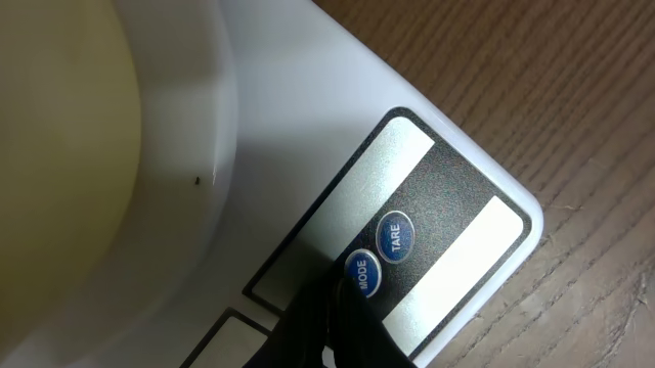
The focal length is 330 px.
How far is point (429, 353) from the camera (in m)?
0.10
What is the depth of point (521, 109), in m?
0.11
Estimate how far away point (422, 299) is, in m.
0.10
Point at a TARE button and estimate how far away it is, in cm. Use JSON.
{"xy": [394, 235], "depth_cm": 9.4}
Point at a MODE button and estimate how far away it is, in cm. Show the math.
Pixel: (360, 273)
Edges: (351, 254), (379, 286)
Span in pixels = sqrt((379 - 351)**2 + (286 - 254)**2) = 43 px
Actual span ~ 1.3 cm
Distance = focal length * actual span / span in pixels = 330 * 1.3 / 43 = 10.0 cm
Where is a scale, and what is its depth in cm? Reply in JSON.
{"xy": [306, 122], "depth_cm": 8.7}
